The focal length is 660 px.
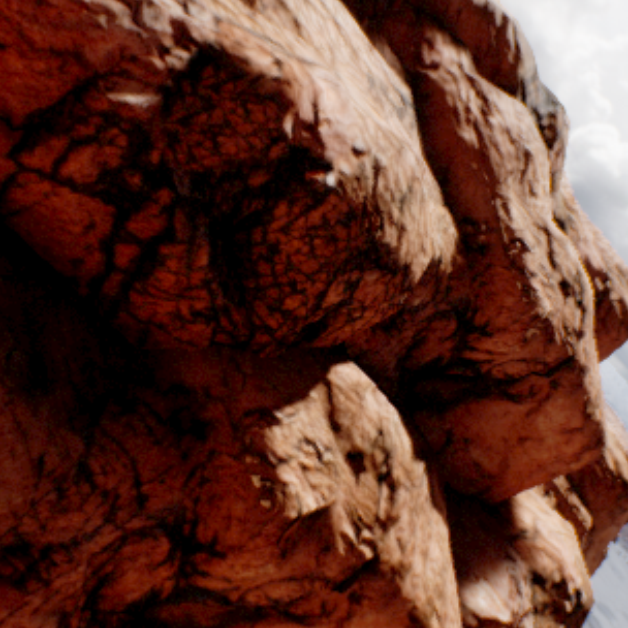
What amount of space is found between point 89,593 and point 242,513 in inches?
200

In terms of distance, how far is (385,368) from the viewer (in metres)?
28.2

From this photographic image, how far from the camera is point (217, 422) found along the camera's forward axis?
20368 millimetres

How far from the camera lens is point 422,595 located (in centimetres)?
2504

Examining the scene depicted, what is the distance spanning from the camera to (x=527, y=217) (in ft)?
104

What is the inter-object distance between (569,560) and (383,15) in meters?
30.9

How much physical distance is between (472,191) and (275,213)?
13626 mm

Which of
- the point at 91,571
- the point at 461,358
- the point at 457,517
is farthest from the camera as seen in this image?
the point at 457,517

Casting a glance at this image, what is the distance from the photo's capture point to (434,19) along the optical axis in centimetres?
3046

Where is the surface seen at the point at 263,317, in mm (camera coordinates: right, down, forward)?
(-1563, 78, 20565)

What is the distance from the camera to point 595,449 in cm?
3653

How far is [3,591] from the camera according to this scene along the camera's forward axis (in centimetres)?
1732

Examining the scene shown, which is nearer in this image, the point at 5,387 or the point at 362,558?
the point at 5,387

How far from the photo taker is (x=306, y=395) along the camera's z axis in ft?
74.2

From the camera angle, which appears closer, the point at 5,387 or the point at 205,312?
the point at 5,387

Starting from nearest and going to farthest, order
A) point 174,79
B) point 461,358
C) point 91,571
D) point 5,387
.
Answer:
point 5,387
point 174,79
point 91,571
point 461,358

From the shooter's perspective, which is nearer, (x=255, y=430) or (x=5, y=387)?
(x=5, y=387)

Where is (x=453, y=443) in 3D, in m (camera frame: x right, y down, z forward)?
(7.36, 6.76, 34.99)

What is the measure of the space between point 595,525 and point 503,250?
1342 inches

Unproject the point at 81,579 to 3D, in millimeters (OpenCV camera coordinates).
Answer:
(-6537, 7462, 18675)

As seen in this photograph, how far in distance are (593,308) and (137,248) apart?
3086cm

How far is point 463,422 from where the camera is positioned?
1356 inches

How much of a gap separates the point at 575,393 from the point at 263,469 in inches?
810
